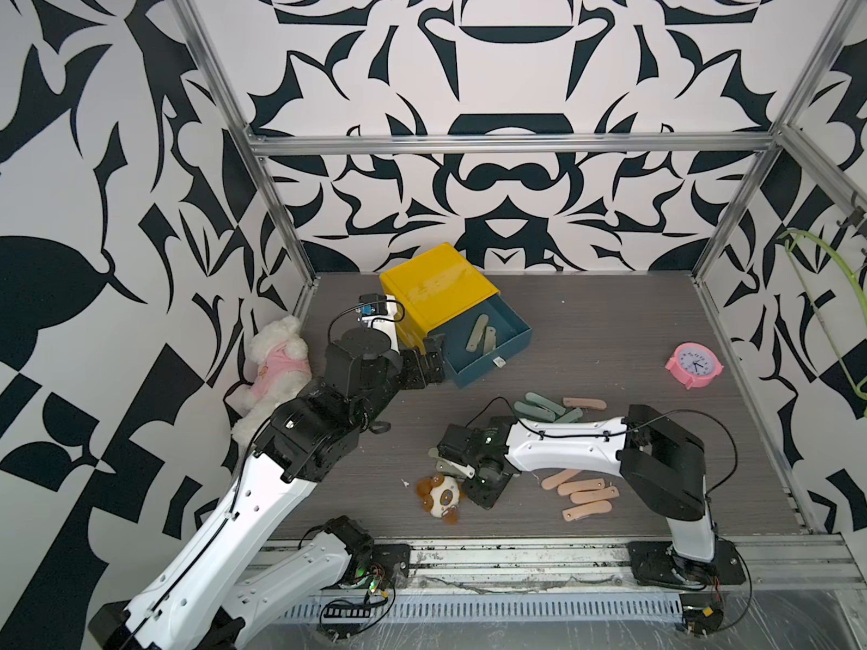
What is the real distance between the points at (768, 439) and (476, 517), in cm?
70.4
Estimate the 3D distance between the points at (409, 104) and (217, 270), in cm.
53.8
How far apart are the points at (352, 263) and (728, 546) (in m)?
1.138
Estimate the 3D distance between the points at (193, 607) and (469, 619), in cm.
48.0
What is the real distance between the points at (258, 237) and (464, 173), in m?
0.538
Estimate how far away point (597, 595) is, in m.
0.730
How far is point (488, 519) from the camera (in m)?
0.810
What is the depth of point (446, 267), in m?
0.937
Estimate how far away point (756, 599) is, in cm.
72.0
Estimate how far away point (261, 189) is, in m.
1.013
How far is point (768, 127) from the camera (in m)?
0.934
